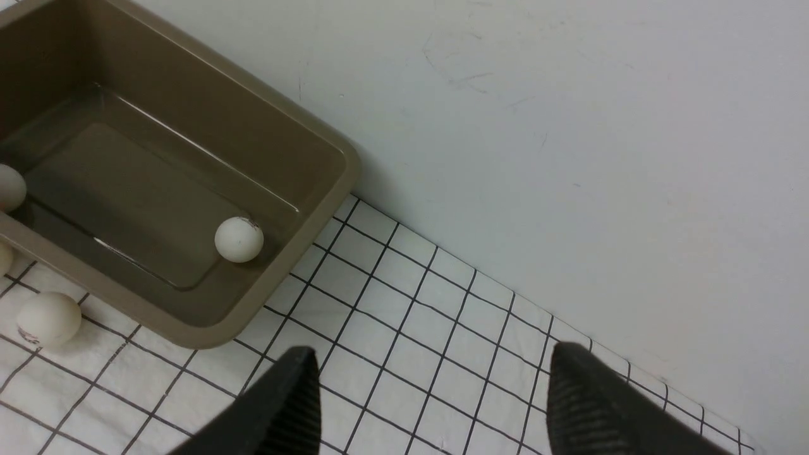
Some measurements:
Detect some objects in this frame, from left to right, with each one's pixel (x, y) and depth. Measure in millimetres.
white ball: [6, 251]; 433 mm
white ball: [12, 185]; 447 mm
white ball: [47, 319]; 411 mm
brown plastic bin: [131, 140]; 539 mm
white ball: [239, 239]; 483 mm

